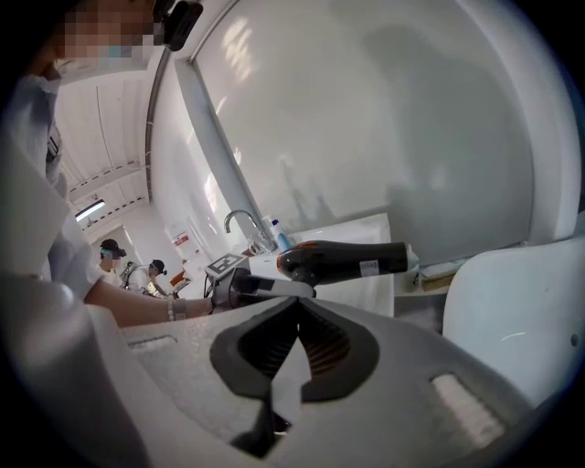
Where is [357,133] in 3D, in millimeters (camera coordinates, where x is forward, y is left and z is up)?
(464, -256, 395)

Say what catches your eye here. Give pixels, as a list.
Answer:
- dryer (347, 260)

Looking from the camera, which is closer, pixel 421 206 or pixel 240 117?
pixel 421 206

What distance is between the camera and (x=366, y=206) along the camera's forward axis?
58.0cm

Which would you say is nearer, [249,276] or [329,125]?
[249,276]

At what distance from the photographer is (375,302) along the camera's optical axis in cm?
21.3

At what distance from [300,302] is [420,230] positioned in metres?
0.69

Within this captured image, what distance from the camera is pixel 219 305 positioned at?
156 millimetres

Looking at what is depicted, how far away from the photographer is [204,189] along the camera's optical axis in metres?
0.94

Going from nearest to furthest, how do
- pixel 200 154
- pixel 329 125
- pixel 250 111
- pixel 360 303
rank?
pixel 360 303 → pixel 329 125 → pixel 250 111 → pixel 200 154

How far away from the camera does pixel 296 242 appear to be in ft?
2.03

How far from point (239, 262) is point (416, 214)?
0.68m

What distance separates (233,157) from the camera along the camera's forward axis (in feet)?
2.79

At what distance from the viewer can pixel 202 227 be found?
1.33 m

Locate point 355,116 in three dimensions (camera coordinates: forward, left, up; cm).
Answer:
(43.4, -24.3, 46.1)

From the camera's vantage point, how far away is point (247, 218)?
3.068 ft

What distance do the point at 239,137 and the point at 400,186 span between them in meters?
0.93

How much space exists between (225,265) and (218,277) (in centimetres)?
3.5
